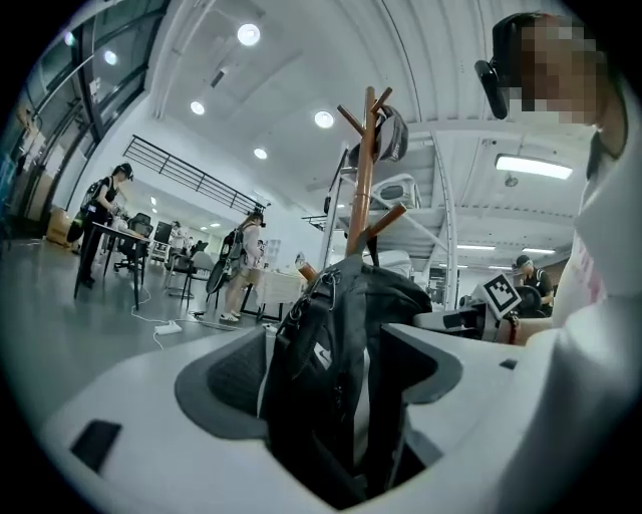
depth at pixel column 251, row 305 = 2.2 m
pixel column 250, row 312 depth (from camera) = 2.1 m
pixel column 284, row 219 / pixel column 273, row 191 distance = 1.4 m
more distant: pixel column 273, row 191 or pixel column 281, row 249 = Pixel column 273, row 191
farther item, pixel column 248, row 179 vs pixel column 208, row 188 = Pixel column 248, row 179
